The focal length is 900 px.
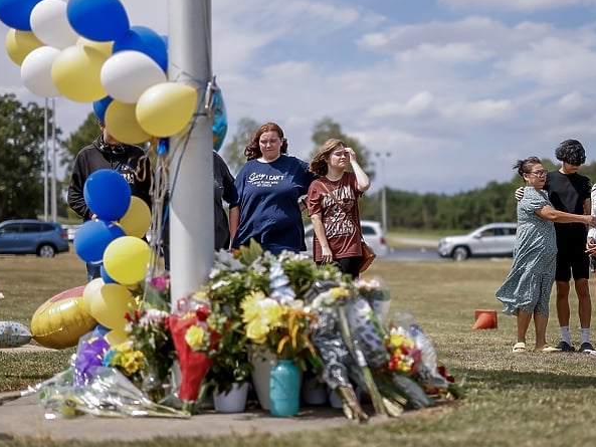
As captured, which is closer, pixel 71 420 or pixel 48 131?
pixel 71 420

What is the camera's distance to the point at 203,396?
5372mm

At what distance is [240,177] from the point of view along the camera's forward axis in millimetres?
7335

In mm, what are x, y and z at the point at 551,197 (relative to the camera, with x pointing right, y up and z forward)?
(2491, 257, 8793)

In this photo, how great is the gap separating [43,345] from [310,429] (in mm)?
2768

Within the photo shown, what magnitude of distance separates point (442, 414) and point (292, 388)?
2.89 ft

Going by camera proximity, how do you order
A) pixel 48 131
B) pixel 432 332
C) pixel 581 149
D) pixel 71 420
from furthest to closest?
pixel 48 131, pixel 432 332, pixel 581 149, pixel 71 420

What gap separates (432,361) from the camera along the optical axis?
569 cm

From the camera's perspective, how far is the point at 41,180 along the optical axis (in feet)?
193

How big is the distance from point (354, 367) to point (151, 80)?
212cm

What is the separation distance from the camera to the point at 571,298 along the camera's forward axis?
18829mm

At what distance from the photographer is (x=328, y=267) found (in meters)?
5.66

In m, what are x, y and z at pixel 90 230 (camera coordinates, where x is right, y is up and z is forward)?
(-1.37, -0.05, 6.02)

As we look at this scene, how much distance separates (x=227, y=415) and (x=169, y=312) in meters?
0.72

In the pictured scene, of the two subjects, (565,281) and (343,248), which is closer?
(343,248)

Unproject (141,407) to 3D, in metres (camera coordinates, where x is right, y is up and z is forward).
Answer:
(-0.94, -1.10, 5.45)

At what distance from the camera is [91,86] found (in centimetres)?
566

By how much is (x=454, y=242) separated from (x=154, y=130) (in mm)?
32229

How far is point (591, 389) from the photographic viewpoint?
237 inches

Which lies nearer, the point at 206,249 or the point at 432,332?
the point at 206,249

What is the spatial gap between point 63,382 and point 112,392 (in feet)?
1.91

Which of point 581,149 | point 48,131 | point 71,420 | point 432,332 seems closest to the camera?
point 71,420

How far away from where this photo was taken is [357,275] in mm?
7039
